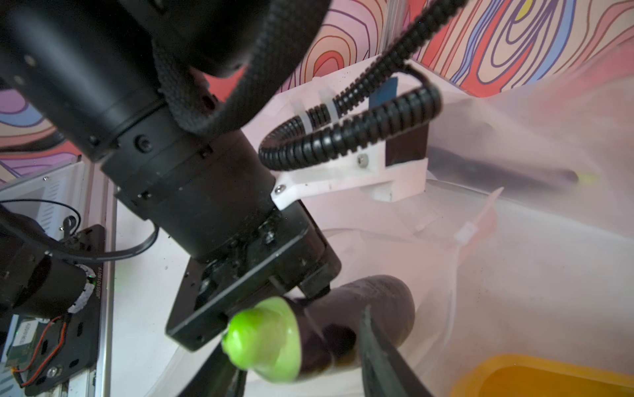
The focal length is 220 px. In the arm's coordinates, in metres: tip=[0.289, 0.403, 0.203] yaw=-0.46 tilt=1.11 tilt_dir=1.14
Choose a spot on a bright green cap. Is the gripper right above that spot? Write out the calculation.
Bright green cap: at (261, 339)
Going straight down, the gripper lands at: (318, 357)
Gap right in the image ~ -0.010 m
Gap up in the image ~ -0.009 m (measured in the arm's xy plane; from this camera angle, the point appears above the landing spot)
Image right, in the arm's axes = (cos(yaw), sin(yaw)) = (cos(-0.46), sin(-0.46)) = (0.896, -0.444)
Image up, in the arm's axes = (-sin(yaw), cos(yaw)) = (0.444, 0.896)
Move = gap right * image right + gap up * image up = -0.010 * (0.896, -0.444) + (-0.009) * (0.444, 0.896) = (-0.013, -0.004) m
Target = tip + move = (0.289, 0.403) + (-0.013, -0.004) = (0.276, 0.399) m
Length of the move = sqrt((-0.013)**2 + (-0.004)**2) = 0.014 m
Lined up (within 0.02 m)? 0.014 < 0.02, so yes
